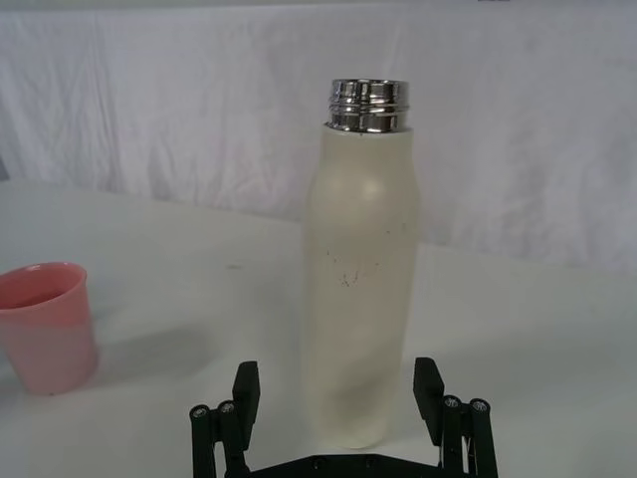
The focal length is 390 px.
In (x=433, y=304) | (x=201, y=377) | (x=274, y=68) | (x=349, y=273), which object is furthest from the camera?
(x=274, y=68)

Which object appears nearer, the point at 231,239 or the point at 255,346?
the point at 255,346

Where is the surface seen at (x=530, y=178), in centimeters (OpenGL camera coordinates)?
(29.1, 9.3, -54.4)

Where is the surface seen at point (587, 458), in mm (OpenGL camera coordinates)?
(176, -141, -257)

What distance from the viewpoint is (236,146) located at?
67.2 cm

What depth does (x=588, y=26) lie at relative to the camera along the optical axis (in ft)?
1.510

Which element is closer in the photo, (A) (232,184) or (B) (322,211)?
(B) (322,211)

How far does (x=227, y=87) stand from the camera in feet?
2.089

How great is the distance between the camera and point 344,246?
0.672 feet

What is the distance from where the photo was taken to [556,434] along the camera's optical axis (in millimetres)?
273

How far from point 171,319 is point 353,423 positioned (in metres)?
0.223

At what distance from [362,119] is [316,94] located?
1.421 feet

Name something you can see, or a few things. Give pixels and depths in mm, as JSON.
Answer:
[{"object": "thermos", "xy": [363, 270], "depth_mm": 207}]

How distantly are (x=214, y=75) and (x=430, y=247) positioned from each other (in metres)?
0.440

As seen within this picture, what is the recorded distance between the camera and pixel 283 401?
295 mm

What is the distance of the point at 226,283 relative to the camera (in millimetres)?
452

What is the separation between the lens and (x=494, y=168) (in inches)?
21.77

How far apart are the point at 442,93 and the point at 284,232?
297 mm
